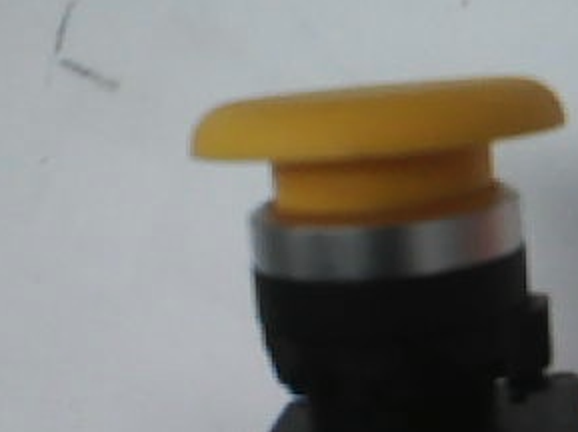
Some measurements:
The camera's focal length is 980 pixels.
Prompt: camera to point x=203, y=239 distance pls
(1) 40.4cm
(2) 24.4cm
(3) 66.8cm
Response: 2

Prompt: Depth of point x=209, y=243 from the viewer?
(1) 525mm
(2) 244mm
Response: 2

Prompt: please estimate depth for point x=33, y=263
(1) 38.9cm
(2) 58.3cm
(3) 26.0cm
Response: 3

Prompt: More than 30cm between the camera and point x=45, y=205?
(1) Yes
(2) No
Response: 2

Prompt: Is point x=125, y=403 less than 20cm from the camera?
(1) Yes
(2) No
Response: 2

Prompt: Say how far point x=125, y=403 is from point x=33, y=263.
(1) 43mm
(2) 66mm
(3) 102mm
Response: 1

